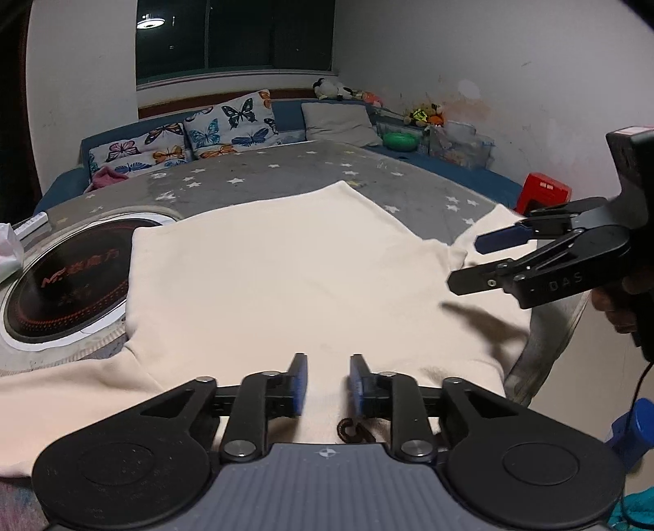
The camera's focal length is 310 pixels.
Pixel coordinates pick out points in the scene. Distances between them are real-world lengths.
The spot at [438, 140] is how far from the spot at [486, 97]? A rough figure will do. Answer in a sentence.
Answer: Going straight from the spot at [486, 97] to the spot at [438, 140] covers 0.54 m.
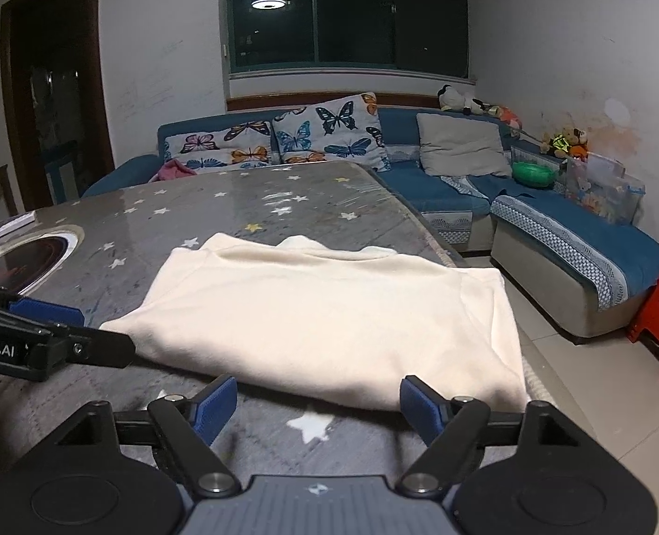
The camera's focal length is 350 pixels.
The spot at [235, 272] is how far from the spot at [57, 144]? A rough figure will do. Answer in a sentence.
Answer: Going straight from the spot at [57, 144] to the spot at [235, 272] covers 4.04 m.
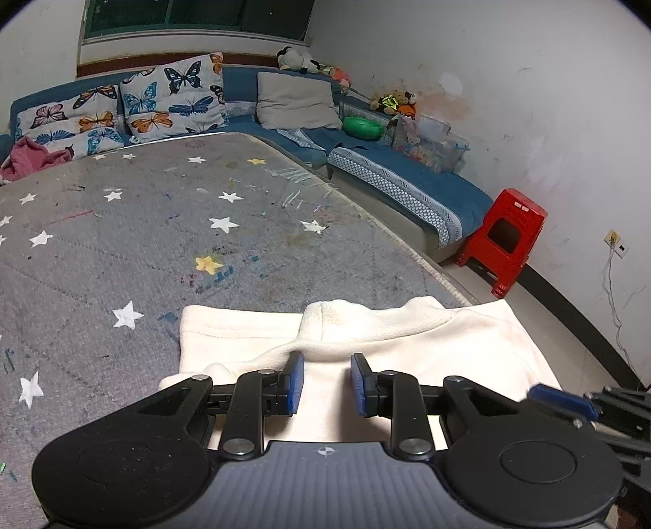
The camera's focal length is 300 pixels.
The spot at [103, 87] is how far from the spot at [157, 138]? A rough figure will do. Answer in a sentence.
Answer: Going straight from the spot at [157, 138] to the spot at [103, 87] covers 0.47 m.
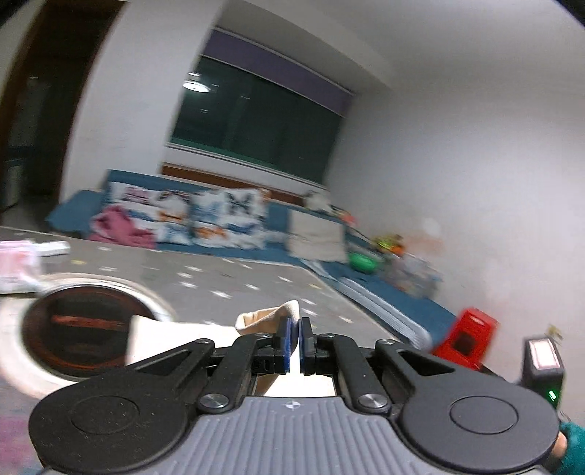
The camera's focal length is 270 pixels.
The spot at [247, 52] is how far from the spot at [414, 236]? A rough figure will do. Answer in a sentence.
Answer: Going straight from the spot at [414, 236] to the spot at [247, 52] covers 2.60 m.
